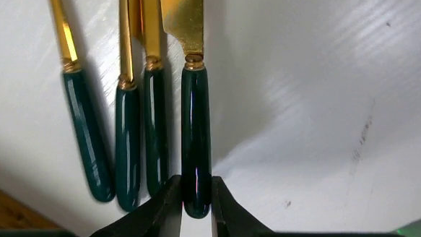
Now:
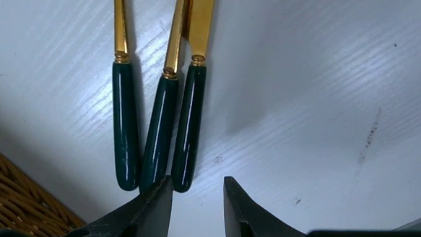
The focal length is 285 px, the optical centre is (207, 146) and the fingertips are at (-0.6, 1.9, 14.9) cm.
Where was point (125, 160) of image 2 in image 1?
[95, 173]
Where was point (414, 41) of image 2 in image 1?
[412, 17]
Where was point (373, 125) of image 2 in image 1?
[368, 119]
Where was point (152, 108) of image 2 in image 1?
[114, 121]
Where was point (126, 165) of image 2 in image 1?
[97, 178]
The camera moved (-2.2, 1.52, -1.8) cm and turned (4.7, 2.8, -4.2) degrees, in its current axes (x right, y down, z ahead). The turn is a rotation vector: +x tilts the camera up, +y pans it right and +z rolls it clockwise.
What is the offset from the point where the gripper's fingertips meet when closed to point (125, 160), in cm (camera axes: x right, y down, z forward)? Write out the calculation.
Same point in image 1: (95, 173)
Lens distortion: small
Corrected for the turn = (95, 173) rotated by (-4.7, -2.8, 4.2) degrees = (75, 189)
Disparity in x = 75 − 125 = -50 px
Pixels from centre = 75 − 207 = -132 px
Depth = (focal length × move right − pixels from centre × move ahead) / disparity = (285 × (-2.2) − (-132) × (-1.8)) / (-50) = (-627 − 237.6) / (-50) = -864.6 / (-50) = 17.3 cm
Right of the camera = (x − centre x) × depth / focal length = (125 − 207) × 17.3 / 285 = -5.0 cm
Down from the camera = (y − centre y) × depth / focal length = (160 − 146) × 17.3 / 285 = 0.8 cm
Offset = (right, down, depth) − fingertips = (-5.0, 0.8, 17.3) − (-0.6, 1.9, 14.9) = (-4.4, -1.1, 2.4) cm
Between the fingers? no
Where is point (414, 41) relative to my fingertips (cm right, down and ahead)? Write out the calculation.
Same point in image 1: (412, 17)
Lens distortion: small
Corrected for the turn = (412, 17) rotated by (-4.7, -2.8, 4.2) degrees = (393, 62)
Disparity in x = 393 − 414 = -21 px
Pixels from centre = 393 − 207 = 186 px
Depth = (focal length × move right − pixels from centre × move ahead) / disparity = (285 × (-2.2) − 186 × (-1.8)) / (-21) = (-627 − (-334.8)) / (-21) = -292.2 / (-21) = 13.9 cm
Right of the camera ≈ 10.3 cm
Down from the camera ≈ -5.2 cm
Offset = (right, down, depth) − fingertips = (10.3, -5.2, 13.9) − (-0.6, 1.9, 14.9) = (10.9, -7.1, -1.0) cm
Between the fingers? no
